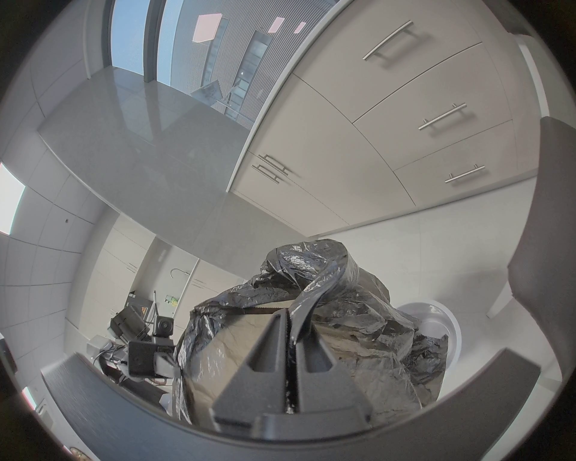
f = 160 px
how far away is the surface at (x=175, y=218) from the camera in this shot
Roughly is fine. 0.75 metres
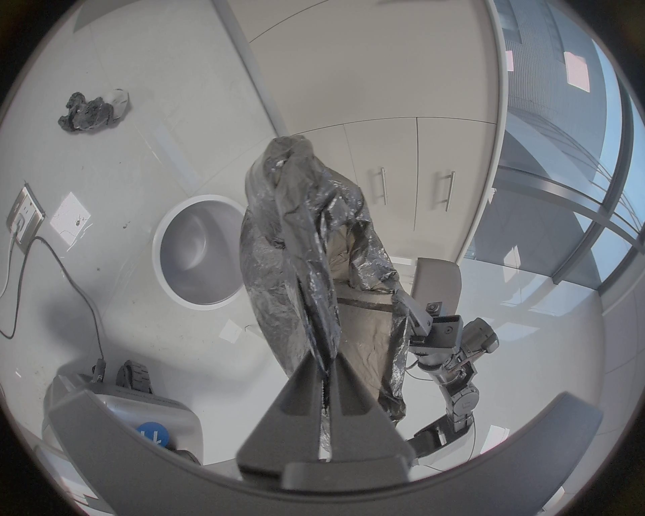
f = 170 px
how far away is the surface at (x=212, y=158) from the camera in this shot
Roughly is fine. 0.44 metres
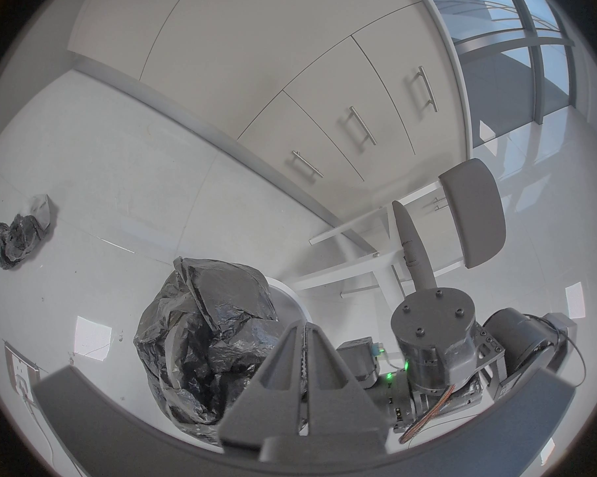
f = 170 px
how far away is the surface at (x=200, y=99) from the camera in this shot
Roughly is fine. 0.35 metres
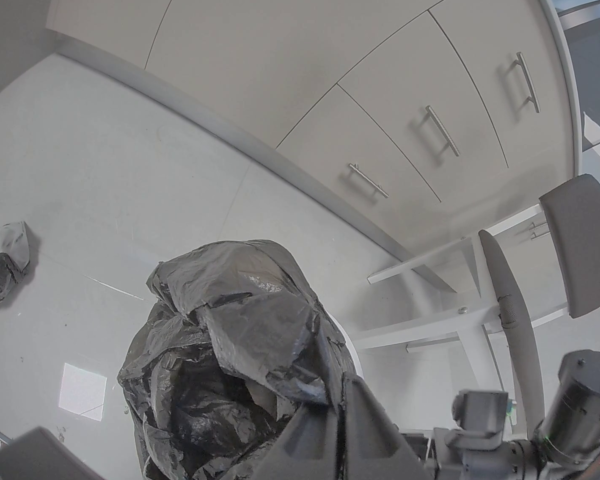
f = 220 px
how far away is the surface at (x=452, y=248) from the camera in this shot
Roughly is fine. 0.52 metres
